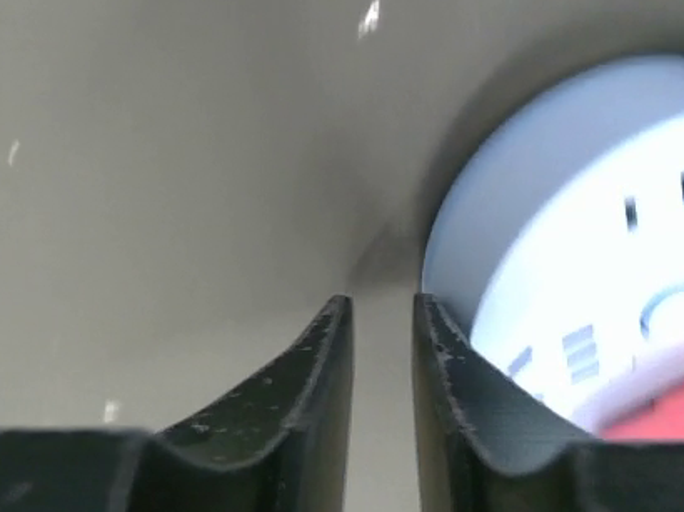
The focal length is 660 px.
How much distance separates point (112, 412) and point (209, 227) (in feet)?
0.177

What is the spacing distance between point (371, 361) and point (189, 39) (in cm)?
9.2

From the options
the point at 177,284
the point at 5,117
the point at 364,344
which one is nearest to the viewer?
the point at 5,117

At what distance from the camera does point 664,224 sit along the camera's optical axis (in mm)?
128

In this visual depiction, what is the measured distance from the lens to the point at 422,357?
107mm

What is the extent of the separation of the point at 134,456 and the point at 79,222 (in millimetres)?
107

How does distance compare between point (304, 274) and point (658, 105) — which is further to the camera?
point (304, 274)

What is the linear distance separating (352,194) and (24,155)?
0.064 m

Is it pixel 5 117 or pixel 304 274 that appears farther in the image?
pixel 304 274

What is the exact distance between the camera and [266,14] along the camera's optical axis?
0.118 metres

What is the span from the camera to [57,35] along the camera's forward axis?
0.113 meters

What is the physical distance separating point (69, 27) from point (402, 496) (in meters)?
0.160

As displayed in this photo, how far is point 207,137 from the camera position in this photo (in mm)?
129

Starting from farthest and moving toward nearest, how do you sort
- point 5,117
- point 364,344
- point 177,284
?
point 364,344, point 177,284, point 5,117

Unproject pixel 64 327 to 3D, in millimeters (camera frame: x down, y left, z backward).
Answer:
(15, 58, -144)

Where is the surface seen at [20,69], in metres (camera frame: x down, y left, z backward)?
(-0.032, 0.055, -0.115)

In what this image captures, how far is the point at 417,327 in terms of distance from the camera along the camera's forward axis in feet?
0.393

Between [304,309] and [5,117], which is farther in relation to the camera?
[304,309]

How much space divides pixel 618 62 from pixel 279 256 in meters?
0.087

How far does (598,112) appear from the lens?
4.96 inches

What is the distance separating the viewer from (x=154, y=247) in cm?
13.9

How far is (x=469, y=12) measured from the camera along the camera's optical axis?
0.415 ft

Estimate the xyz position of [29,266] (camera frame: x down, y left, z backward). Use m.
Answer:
(0.002, 0.062, -0.135)
